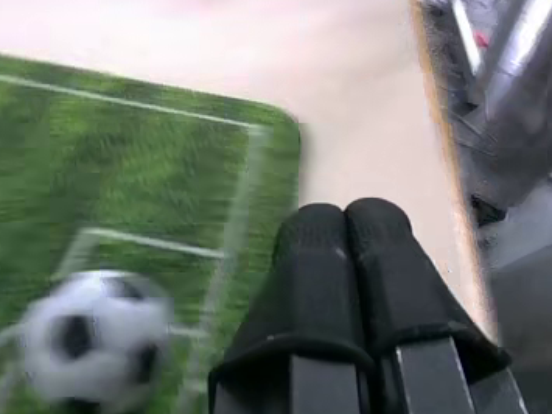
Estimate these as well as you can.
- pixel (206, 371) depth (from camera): 11.0 cm.
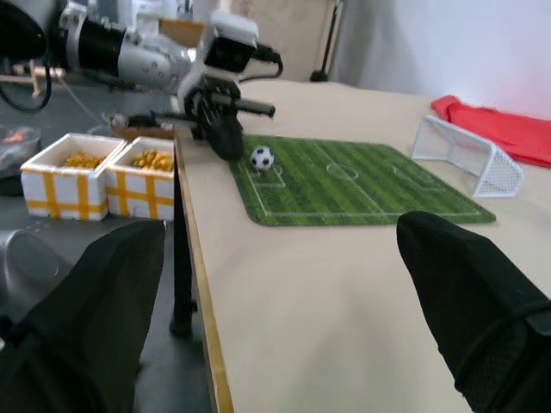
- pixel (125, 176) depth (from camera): 147.9 cm.
